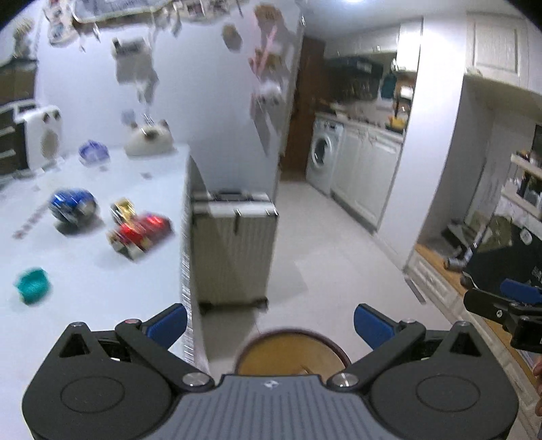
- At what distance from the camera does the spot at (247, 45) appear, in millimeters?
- I'd say 767 millimeters.
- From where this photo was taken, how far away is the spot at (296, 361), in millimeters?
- About 570 millimeters.
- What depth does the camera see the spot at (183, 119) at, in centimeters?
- That's 88.5 centimeters.
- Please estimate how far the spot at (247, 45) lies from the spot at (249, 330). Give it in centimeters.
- Close to 124.4 centimeters.
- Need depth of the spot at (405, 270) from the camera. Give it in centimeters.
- Roughly 166.3 centimeters.
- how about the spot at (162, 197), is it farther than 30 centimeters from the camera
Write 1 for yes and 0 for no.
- 1
